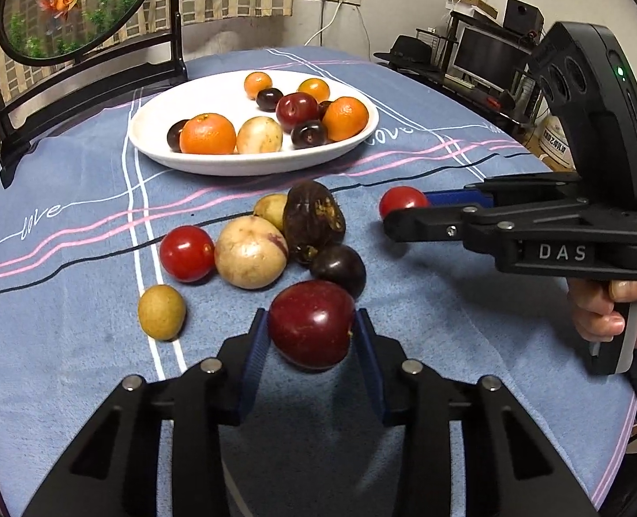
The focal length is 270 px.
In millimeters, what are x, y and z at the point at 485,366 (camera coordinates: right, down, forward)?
(95, 62, 124)

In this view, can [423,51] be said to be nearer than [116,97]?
No

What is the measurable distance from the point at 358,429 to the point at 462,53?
65.45 inches

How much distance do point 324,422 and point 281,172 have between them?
17.4cm

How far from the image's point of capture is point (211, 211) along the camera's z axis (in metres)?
0.17

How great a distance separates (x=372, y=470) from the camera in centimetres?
9.0

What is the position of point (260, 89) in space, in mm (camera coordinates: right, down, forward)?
(-69, -204, 277)

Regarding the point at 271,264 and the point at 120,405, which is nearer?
the point at 120,405

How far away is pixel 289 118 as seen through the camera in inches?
8.79

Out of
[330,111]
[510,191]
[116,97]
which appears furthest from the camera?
[116,97]

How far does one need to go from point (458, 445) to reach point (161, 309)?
157 mm

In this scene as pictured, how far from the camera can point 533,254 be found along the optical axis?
7.7 cm

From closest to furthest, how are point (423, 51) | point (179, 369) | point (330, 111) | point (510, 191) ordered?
point (179, 369) → point (510, 191) → point (330, 111) → point (423, 51)

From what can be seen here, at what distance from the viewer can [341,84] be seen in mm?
291

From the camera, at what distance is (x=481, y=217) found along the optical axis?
0.319 ft

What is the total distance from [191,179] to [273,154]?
7.5cm

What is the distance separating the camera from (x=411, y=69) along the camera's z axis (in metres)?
0.92

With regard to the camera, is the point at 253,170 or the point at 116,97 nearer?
the point at 253,170

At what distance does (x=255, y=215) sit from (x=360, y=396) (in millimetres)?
117

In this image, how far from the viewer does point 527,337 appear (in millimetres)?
135

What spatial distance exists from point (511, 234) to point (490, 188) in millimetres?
82

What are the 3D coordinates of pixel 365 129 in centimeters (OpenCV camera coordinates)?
(4.2, -11.3, 21.6)

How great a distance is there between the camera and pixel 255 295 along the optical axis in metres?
0.14
